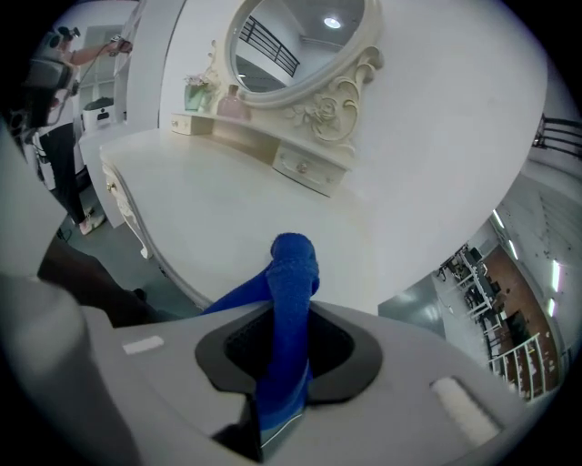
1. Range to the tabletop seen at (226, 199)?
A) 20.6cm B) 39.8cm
A
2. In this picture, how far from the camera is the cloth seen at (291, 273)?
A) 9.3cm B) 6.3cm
A
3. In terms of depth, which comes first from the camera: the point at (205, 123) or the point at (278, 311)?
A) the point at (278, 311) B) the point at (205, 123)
A
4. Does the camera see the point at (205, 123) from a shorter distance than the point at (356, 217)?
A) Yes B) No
B
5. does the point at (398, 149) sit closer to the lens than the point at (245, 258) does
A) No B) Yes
A
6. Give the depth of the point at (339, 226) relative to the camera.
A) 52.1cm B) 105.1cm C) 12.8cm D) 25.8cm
D
